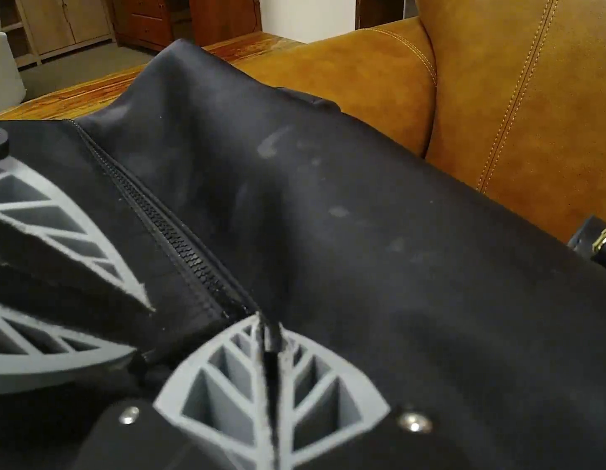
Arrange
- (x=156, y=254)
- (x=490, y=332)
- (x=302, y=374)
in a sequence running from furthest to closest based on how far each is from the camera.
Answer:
1. (x=156, y=254)
2. (x=490, y=332)
3. (x=302, y=374)

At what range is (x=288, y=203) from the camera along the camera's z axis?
151mm

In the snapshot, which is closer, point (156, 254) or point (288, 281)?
point (288, 281)

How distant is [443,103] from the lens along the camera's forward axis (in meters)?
0.549

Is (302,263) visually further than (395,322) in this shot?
Yes

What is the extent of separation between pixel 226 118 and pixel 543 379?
0.160 m

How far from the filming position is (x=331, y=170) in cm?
15.6

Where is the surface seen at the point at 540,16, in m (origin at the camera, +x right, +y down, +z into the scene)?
(0.274, -0.246, 0.430)

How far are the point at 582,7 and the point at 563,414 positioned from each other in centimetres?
48.0

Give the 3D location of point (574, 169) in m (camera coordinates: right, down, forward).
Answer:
(0.295, -0.070, 0.426)

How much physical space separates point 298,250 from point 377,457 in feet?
0.273

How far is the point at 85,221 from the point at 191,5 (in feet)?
8.387

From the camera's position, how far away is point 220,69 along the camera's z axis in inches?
8.58

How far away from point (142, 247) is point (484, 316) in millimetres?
126

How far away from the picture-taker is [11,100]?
7.079ft

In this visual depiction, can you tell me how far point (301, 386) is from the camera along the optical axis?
0.289ft

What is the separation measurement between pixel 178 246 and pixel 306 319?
0.218ft

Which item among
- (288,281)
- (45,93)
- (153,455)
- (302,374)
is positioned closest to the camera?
(153,455)

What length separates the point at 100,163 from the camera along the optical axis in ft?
0.657

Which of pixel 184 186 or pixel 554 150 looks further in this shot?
pixel 554 150

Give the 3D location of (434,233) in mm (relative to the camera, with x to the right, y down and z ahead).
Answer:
(44, -1, 136)

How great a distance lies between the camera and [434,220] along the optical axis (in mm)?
140

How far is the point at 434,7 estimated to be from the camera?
1.876 ft
